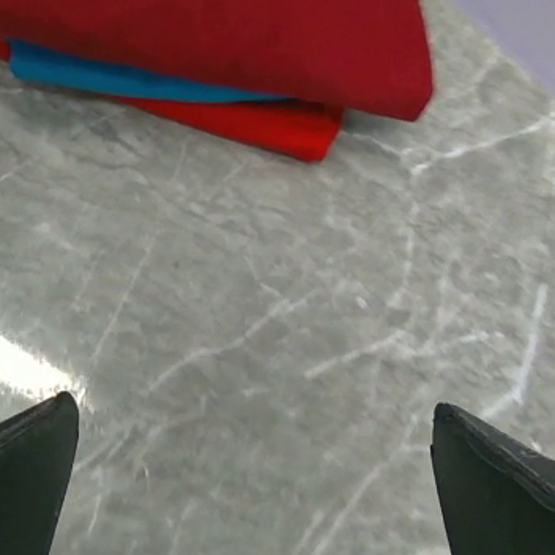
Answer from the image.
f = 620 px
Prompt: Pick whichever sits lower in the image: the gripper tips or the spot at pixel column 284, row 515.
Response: The spot at pixel column 284, row 515

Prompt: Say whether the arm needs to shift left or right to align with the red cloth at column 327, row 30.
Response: Right

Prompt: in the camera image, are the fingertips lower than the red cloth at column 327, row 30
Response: Yes

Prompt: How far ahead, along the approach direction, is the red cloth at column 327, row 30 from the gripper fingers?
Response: 0.272 m

